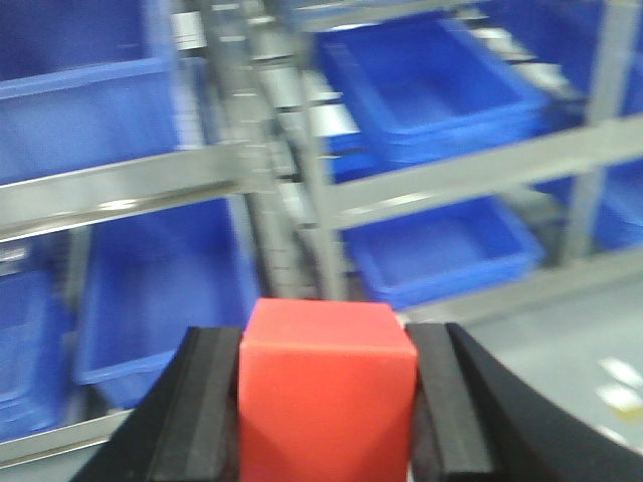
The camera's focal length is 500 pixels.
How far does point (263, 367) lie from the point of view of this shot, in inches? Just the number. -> 4.0
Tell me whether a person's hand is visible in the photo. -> No, there is no person's hand in view.
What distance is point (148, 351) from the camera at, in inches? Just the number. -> 49.0
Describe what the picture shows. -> A black gripper holds a red-orange block in front of blurry blue bins arranged on a grey metal rack.
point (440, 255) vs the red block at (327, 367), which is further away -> point (440, 255)
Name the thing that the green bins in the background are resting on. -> The bins are blue, not green; they're on a grey metal rack.
